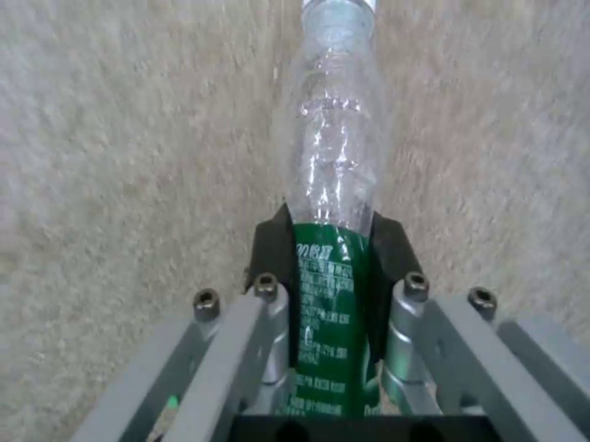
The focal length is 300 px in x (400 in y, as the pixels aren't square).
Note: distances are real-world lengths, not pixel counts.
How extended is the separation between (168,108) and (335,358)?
0.142 m

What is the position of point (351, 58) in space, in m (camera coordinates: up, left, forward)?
(0.052, -0.024, 0.126)

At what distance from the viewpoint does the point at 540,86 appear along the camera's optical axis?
0.198 meters

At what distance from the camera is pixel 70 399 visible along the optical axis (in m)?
0.154

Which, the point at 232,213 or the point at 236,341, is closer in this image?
the point at 236,341

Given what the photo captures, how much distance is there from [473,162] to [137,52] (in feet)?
0.697

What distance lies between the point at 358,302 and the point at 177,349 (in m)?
0.062

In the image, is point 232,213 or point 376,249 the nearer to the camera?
point 376,249

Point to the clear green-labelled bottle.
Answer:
[335, 184]

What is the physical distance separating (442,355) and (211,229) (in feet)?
0.424

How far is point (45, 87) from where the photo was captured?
6.69 inches

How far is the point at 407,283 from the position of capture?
8.7 cm

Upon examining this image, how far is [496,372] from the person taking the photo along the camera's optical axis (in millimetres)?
58

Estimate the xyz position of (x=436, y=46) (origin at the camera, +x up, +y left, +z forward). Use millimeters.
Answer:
(87, -93, 195)

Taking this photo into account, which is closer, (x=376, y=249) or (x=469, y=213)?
(x=376, y=249)

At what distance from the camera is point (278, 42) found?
0.185 m

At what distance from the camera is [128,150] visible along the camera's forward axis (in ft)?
0.559

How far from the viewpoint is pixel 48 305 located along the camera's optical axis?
0.158m
